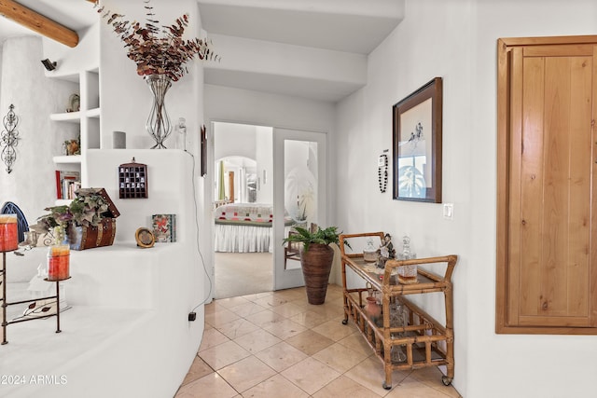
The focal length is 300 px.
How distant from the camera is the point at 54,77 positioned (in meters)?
2.97

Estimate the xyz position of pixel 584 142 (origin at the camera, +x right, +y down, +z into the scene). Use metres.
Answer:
(1.67, -0.33, 1.75)

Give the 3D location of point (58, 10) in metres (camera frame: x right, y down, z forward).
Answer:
(-2.04, -1.60, 2.56)

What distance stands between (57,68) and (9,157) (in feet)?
3.29

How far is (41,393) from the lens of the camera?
3.38ft

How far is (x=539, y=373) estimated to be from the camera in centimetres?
182

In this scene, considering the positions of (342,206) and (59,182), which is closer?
(59,182)

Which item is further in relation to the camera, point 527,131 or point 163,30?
point 163,30

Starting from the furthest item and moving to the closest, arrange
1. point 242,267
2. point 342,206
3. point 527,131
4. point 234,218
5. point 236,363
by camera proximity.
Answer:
point 234,218 → point 242,267 → point 342,206 → point 236,363 → point 527,131

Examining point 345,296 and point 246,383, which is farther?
point 345,296

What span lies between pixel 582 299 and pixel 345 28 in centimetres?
278

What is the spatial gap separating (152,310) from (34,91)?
2.81 meters

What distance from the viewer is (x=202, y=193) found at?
121 inches

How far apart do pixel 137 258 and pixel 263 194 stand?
648 cm

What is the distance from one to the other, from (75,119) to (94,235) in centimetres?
194

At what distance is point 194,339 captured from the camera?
2338 mm

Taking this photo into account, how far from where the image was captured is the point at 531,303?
1820mm

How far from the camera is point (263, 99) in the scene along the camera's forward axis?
382cm

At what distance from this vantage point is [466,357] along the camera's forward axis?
1873 mm

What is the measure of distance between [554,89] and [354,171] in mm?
2116

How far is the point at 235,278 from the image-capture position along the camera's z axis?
14.5 feet

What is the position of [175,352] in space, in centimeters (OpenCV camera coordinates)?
(-78, 98, 191)

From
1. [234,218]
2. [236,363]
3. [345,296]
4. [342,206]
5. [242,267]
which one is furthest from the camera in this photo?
[234,218]
